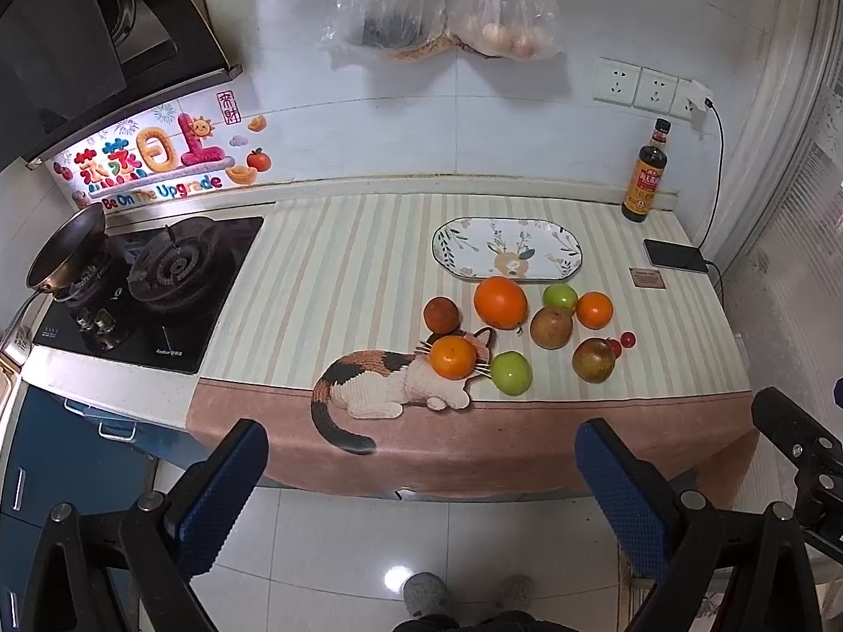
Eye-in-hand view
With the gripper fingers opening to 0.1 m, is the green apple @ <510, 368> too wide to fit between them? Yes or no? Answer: no
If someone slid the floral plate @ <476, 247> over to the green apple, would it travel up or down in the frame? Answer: down
